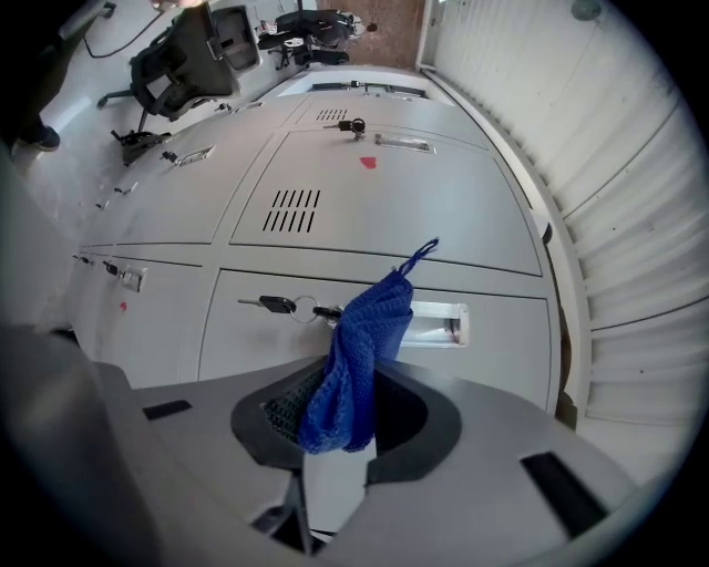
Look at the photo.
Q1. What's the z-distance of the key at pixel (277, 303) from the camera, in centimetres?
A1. Roughly 11.2 cm.

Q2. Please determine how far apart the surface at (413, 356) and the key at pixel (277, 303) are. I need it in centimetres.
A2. Roughly 12.0 cm.

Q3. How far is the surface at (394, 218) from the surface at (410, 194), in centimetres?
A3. Roughly 4.8 cm.

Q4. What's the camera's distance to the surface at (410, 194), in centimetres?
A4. Roughly 19.2 cm.

